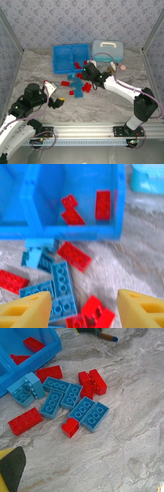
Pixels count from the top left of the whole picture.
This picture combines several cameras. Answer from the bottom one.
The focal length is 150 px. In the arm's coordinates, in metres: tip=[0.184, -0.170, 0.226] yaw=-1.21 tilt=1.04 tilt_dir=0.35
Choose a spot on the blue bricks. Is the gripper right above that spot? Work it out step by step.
Blue bricks: pixel (71, 395)
Where the gripper would land: (93, 485)
Error right in the image ~ -0.055 m
Error up in the image ~ 0.191 m
Image right, in the arm's axes = (cos(yaw), sin(yaw)) = (cos(-1.21), sin(-1.21)) = (0.353, -0.936)
Image up, in the arm's axes = (-sin(yaw), cos(yaw)) = (0.936, 0.353)
Move = error right * image right + error up * image up = -0.055 * (0.353, -0.936) + 0.191 * (0.936, 0.353) = (0.159, 0.119) m
New position = tip + move = (0.184, -0.170) + (0.159, 0.119) = (0.343, -0.051) m
Distance to move = sqrt(0.159**2 + 0.119**2) = 0.199 m
Lined up (within 0.02 m)? 0.199 >= 0.02, so no
